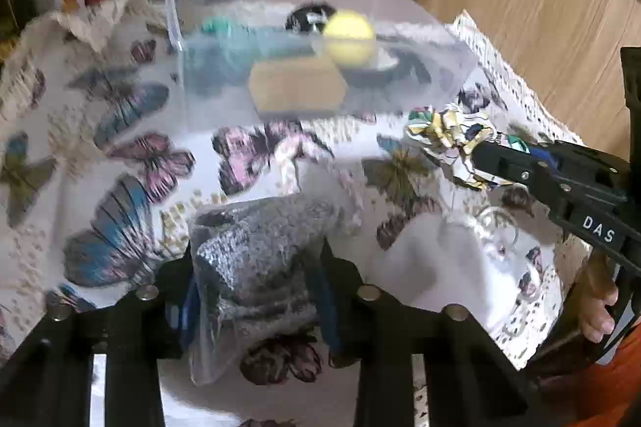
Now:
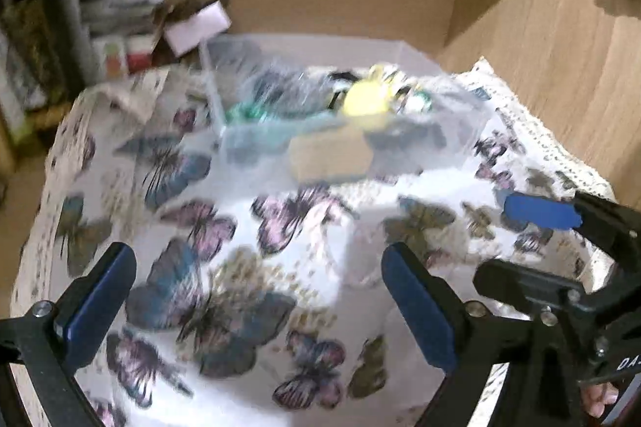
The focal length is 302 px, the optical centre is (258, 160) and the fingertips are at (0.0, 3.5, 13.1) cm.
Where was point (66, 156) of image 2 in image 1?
[14, 94]
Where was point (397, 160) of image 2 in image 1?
[375, 99]
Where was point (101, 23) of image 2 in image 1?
out of view
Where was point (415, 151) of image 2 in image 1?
[394, 92]
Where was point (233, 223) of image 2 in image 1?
[191, 157]
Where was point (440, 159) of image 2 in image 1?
[422, 103]
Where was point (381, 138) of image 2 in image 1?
[357, 76]
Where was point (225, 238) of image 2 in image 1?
[181, 175]
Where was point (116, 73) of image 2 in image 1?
[72, 5]
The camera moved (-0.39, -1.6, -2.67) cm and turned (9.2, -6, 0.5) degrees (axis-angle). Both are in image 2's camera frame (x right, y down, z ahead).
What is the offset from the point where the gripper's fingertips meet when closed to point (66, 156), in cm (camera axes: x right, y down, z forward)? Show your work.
In image 1: (14, 94)
Lens distortion: too large to triangulate
Depth ≈ 23.0 cm
Right of the camera ≈ -17.2 cm
Down from the camera ≈ -0.3 cm
Offset = (right, down, depth) - fingertips = (-17.2, -0.3, 23.0) - (0.0, 3.5, 13.1) = (-17.2, -3.8, 9.9) cm
Between the fingers? no
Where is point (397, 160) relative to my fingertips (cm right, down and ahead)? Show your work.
In image 1: (375, 99)
Lens distortion: too large to triangulate
Depth ≈ 24.1 cm
Right of the camera ≈ 12.0 cm
Down from the camera ≈ 0.0 cm
Offset = (right, down, depth) - fingertips = (12.0, 0.0, 24.1) - (0.0, 3.5, 13.1) = (12.0, -3.5, 11.0) cm
Between the fingers? no
